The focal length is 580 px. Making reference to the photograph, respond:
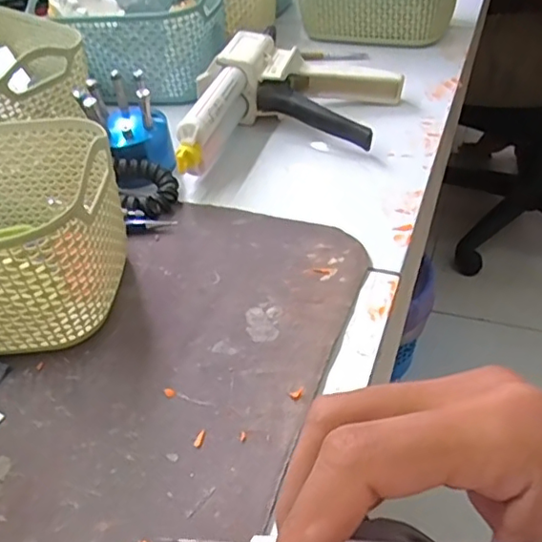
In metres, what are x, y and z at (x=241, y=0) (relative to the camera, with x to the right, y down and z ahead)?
(-0.028, -0.262, 0.563)

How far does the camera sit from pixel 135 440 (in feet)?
0.88

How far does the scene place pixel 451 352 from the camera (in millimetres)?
1305

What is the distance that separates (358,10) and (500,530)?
1.756ft

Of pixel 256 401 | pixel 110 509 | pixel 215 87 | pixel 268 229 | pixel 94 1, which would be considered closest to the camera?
pixel 110 509

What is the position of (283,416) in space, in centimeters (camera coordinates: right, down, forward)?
(0.6, 6.8, 27.0)

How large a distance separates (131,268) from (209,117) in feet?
0.41

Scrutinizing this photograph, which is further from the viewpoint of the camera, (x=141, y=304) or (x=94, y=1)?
(x=94, y=1)

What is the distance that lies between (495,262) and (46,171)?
50.86 inches

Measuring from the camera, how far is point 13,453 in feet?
0.88

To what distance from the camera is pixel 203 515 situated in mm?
238

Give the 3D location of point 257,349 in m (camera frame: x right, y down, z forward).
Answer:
(-0.007, 0.041, 0.302)

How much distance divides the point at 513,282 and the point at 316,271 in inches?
46.72

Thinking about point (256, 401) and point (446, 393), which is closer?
point (446, 393)

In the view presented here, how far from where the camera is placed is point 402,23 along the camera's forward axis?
0.57 m

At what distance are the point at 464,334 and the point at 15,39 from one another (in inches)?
43.03

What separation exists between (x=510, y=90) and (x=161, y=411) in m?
1.13

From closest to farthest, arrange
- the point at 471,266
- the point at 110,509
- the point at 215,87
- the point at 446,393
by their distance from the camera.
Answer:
the point at 446,393, the point at 110,509, the point at 215,87, the point at 471,266

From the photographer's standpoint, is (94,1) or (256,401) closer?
(256,401)

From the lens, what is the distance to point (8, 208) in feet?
1.23

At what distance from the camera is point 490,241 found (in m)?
1.47

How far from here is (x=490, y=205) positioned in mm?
1568

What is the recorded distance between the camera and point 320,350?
29.8 cm
